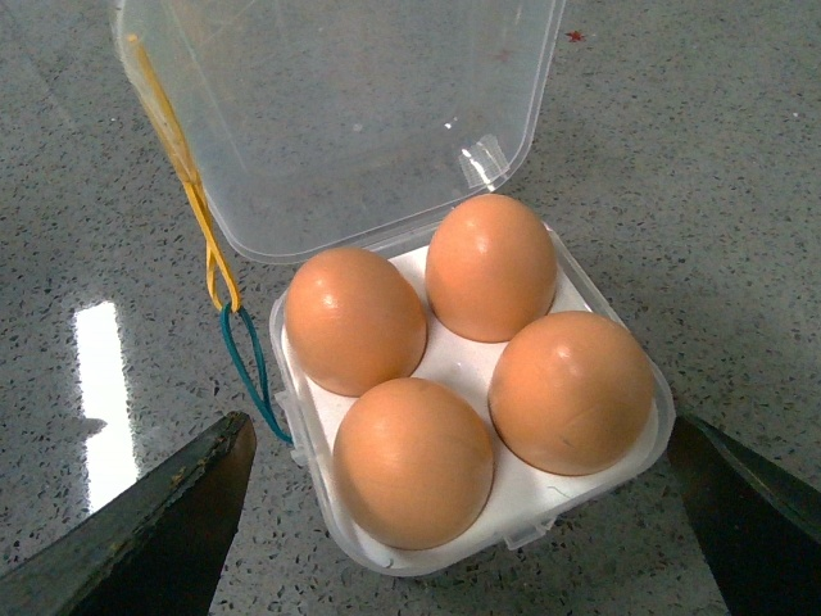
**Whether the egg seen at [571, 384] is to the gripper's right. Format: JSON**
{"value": true}

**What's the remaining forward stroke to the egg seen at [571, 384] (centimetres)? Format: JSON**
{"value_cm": 2.1}

